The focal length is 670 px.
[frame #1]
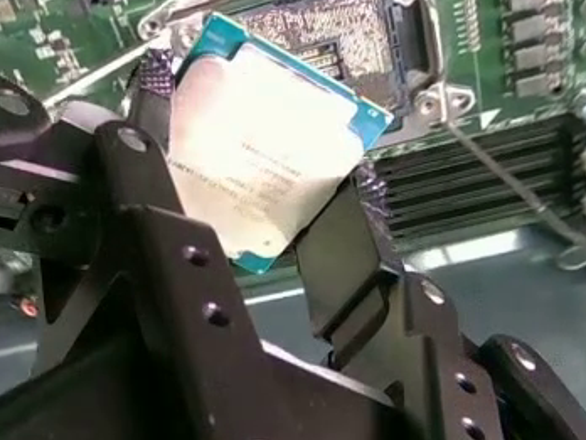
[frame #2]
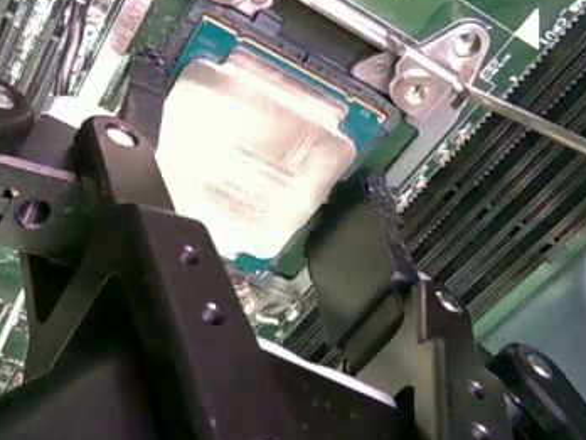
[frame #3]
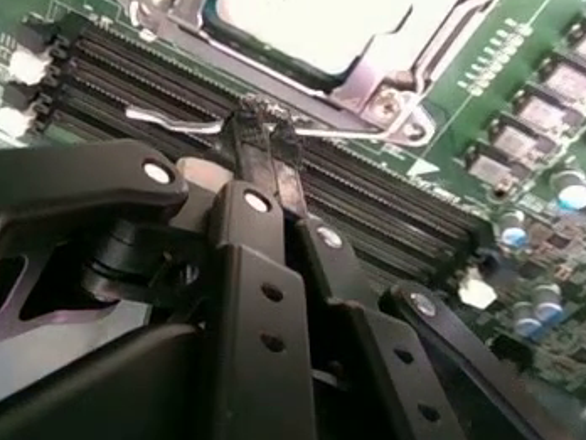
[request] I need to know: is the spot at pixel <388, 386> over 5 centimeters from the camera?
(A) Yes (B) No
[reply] (A)
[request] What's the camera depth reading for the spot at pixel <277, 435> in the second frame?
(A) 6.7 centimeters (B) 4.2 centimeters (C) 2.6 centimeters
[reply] (A)
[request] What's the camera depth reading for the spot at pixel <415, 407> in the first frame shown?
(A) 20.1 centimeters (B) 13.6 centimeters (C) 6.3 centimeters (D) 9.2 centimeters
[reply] (D)
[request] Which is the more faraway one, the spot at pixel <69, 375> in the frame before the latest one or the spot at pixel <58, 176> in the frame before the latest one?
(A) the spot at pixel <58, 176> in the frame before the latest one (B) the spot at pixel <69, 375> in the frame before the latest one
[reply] (A)
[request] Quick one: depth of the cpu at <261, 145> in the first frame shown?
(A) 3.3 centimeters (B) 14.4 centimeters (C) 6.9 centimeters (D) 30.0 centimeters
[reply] (B)
